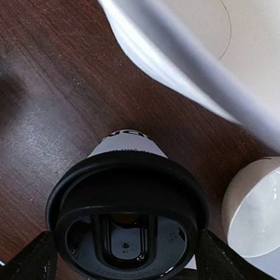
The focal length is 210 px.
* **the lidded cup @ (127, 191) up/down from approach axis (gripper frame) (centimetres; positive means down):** -3.5
